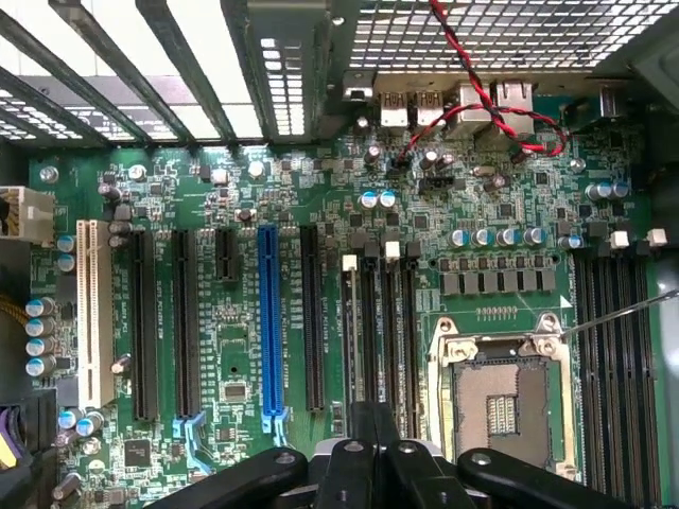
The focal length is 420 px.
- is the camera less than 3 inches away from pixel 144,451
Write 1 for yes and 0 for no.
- 0
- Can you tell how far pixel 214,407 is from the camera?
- It's 8.1 inches away.
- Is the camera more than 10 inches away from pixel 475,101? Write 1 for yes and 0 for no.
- 0
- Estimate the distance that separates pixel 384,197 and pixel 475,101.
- approx 2.4 inches
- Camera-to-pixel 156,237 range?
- Its depth is about 8.1 inches.
